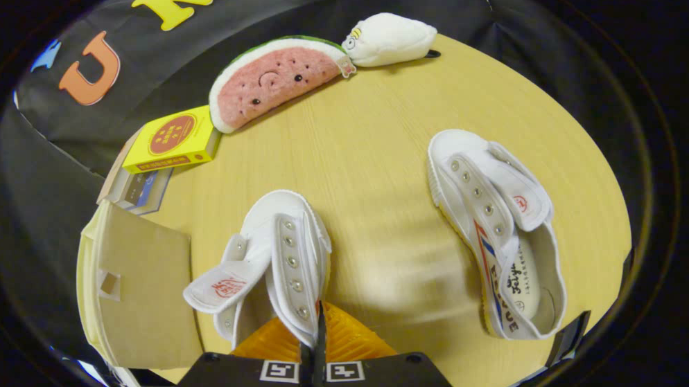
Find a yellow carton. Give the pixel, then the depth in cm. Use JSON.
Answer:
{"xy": [173, 140], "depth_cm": 37.4}

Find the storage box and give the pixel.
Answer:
(137,290)

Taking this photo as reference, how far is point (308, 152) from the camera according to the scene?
1.027 ft

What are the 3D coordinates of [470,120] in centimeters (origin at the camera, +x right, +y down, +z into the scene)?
(18.0, -11.9, 26.1)

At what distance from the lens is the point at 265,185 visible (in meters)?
0.304

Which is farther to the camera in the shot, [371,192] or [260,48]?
[260,48]

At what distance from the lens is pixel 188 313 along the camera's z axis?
8.31 inches

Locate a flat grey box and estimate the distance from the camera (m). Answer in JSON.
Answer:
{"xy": [137, 190], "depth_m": 0.375}

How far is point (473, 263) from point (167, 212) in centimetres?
52.9

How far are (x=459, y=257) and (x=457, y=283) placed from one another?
2.8cm

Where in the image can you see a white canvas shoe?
(276,262)

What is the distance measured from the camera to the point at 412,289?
18.3 centimetres

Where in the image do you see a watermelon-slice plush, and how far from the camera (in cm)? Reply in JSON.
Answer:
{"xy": [272, 79], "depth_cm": 32.7}

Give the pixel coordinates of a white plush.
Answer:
[390, 39]

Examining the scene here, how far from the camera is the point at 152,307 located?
16.2cm

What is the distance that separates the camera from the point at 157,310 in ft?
0.543

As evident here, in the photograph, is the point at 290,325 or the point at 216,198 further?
the point at 216,198

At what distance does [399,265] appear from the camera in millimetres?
198

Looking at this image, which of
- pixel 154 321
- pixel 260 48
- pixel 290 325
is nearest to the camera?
pixel 290 325

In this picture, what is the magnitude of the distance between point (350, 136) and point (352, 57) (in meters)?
0.225

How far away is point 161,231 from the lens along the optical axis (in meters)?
0.239

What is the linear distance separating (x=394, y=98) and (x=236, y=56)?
49.3 cm

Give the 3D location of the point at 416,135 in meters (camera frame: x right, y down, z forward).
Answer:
(0.095, -0.087, 0.273)
